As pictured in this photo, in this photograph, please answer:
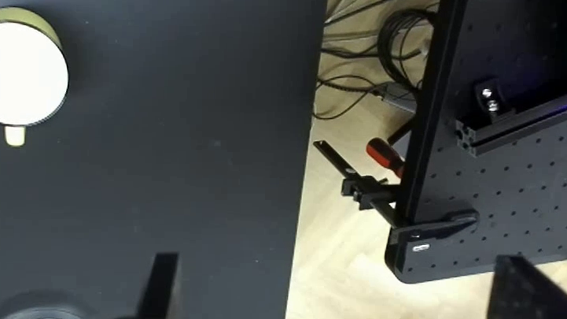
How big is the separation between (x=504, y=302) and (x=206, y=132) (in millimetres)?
550

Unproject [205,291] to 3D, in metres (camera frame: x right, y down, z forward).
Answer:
(-0.108, 0.184, 0.786)

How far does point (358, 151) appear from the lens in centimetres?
182.0

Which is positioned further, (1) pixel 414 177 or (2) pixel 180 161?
(2) pixel 180 161

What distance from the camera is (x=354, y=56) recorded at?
166.0 centimetres

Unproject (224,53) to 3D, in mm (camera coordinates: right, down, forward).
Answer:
(-66, -116, 649)

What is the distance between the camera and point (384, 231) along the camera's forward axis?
2.001m

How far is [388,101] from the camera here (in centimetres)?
175.1

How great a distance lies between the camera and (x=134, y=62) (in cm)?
61.6

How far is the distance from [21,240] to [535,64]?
0.591 metres

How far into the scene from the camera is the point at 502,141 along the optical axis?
1.977 feet

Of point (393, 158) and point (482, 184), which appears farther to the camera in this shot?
point (393, 158)

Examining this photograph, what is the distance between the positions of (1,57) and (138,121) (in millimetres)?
185

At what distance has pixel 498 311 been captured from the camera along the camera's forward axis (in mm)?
160

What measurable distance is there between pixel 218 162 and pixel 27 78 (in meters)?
0.263

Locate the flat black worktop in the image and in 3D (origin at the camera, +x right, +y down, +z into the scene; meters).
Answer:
(101,198), at (-0.217, 0.046, 0.670)

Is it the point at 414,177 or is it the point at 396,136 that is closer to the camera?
the point at 414,177

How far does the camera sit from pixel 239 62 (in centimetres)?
65.9
